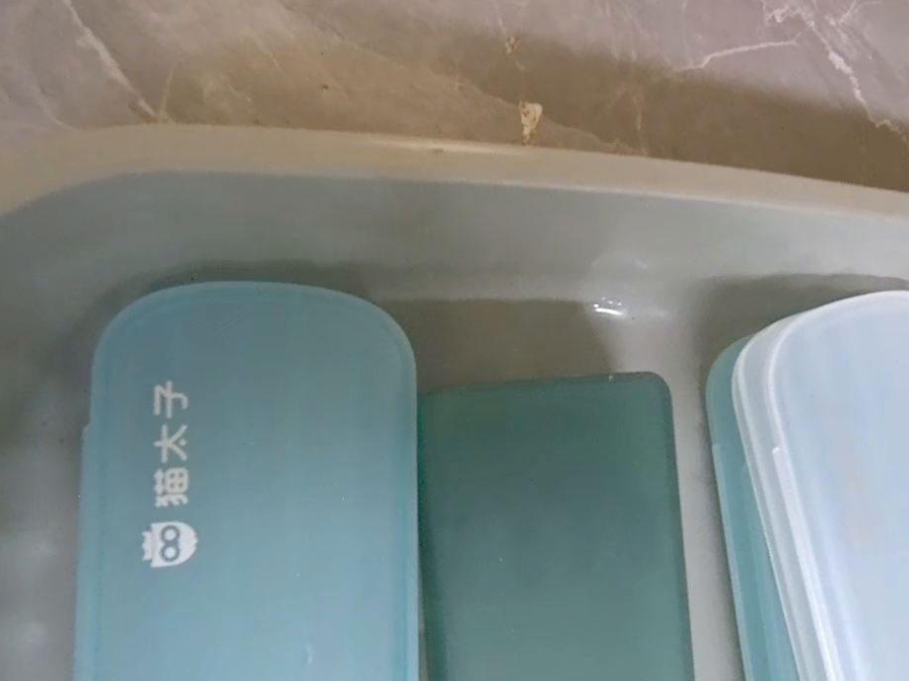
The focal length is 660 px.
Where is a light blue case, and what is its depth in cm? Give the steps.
Position in the image: (245, 561)
Opposite edges: (77, 632), (418, 632)
Span in the image = 418 − 77 = 341 px
Real span ≈ 7.5 cm
Depth = focal length × real span / span in the image = 660 × 7.5 / 341 = 14.5 cm
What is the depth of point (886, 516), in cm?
19.3
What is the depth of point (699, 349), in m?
0.218
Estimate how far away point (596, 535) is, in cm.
17.4
